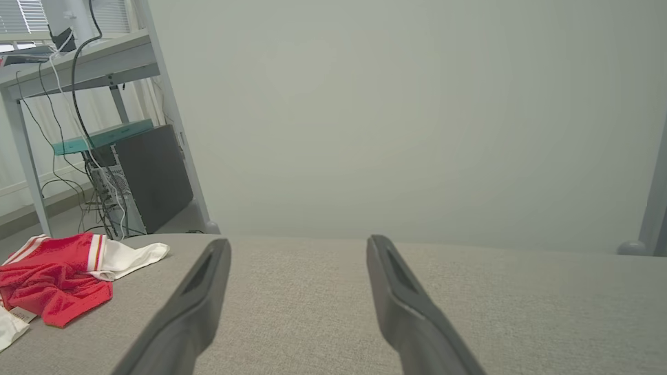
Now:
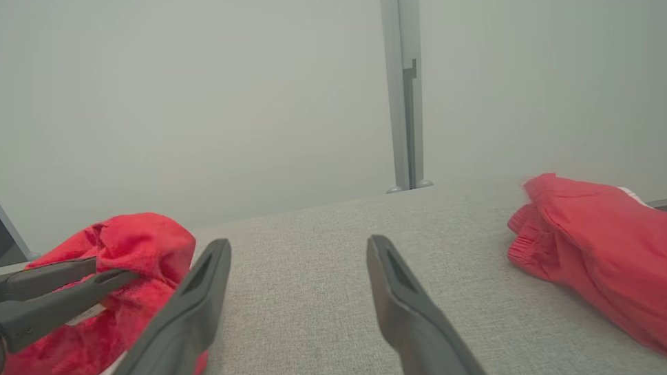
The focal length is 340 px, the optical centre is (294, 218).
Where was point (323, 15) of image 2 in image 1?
[596, 13]
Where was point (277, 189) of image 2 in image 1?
[469, 212]
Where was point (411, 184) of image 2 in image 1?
[661, 243]
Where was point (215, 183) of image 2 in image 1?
[399, 192]
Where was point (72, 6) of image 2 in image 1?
out of view
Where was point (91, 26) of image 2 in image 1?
[317, 15]
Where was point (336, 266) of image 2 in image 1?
[645, 362]
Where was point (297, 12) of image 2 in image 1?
[561, 7]
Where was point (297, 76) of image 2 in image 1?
[537, 84]
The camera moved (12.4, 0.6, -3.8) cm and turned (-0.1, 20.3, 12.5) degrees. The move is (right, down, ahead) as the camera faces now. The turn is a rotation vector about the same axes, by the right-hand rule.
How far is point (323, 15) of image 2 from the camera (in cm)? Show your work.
Match in image 1: (596, 13)
Lens distortion: too large to triangulate
Estimated depth ~ 62.5 cm
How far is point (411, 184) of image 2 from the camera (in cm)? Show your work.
Match in image 1: (661, 243)
Lens distortion: too large to triangulate
Estimated depth ~ 77.7 cm
